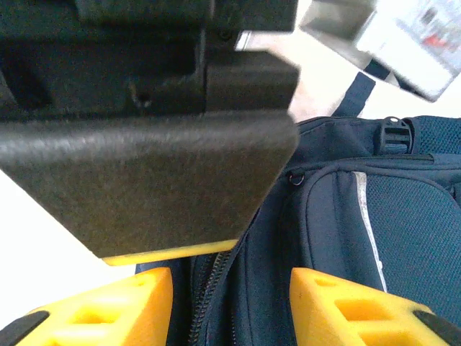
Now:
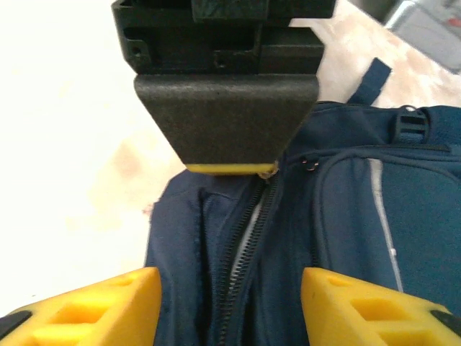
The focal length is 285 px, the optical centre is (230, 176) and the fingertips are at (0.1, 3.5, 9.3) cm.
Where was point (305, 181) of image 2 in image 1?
[291, 195]
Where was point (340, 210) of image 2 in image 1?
[326, 225]
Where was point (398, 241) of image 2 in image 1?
[385, 254]
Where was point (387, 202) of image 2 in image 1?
[372, 214]
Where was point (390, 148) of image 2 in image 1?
[375, 159]
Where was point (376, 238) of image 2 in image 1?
[362, 252]
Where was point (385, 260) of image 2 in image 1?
[372, 273]
